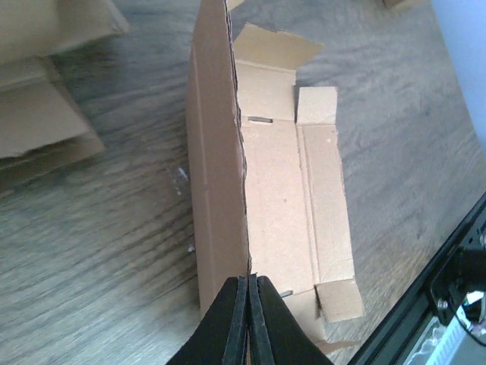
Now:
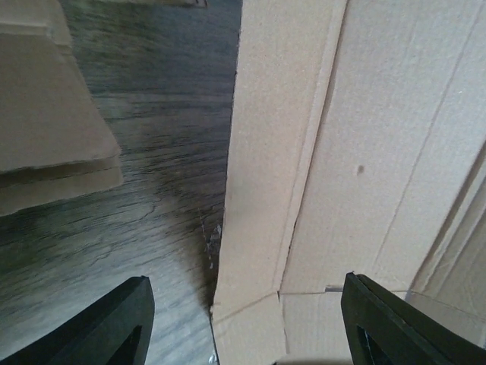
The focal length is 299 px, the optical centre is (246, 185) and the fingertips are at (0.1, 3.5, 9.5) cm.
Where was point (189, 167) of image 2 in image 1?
[151, 134]
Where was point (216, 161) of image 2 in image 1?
[170, 127]
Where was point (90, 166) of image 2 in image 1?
[77, 140]
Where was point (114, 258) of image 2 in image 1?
[113, 193]
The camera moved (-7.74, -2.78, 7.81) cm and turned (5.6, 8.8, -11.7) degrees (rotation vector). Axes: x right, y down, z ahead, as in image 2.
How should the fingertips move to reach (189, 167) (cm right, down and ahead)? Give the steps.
Same point in image 1: (151, 134)
Lens distortion: small
With the camera's turn undone = (151, 134) rotated by (-5.6, -8.8, 11.7) degrees = (110, 138)
Disparity in x = 110 - 189 = -79 px
Pixels from centre = 110 - 246 = -136 px
Depth = (focal length · move right - pixels from centre · move ahead) / disparity = (299 · (-7.74) - (-136) · 7.81) / (-79) = (-2314.26 - (-1062.16)) / (-79) = -1252.1 / (-79) = 15.8 cm
Right of the camera = (x - centre x) · depth / focal length = (189 - 246) · 15.8 / 299 = -3.0 cm
Down from the camera = (y - centre y) · depth / focal length = (167 - 185) · 15.8 / 299 = -1.0 cm
From the fingertips = (right, down, depth) - fingertips = (-3.0, -1.0, 15.8) - (0.1, 3.5, 9.5) = (-3.1, -4.5, 6.3) cm
Between the fingers? no
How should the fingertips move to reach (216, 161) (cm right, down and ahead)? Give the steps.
Same point in image 1: (170, 127)
Lens distortion: small
With the camera's turn undone = (170, 127) rotated by (-5.6, -8.8, 11.7) degrees = (132, 135)
Disparity in x = 132 - 216 = -84 px
Pixels from centre = 132 - 246 = -114 px
Depth = (focal length · move right - pixels from centre · move ahead) / disparity = (299 · (-7.74) - (-114) · 7.81) / (-84) = (-2314.26 - (-890.34)) / (-84) = -1423.92 / (-84) = 17.0 cm
Right of the camera = (x - centre x) · depth / focal length = (216 - 246) · 17.0 / 299 = -1.7 cm
Down from the camera = (y - centre y) · depth / focal length = (161 - 185) · 17.0 / 299 = -1.4 cm
From the fingertips = (right, down, depth) - fingertips = (-1.7, -1.4, 17.0) - (0.1, 3.5, 9.5) = (-1.8, -4.9, 7.5) cm
Between the fingers? no
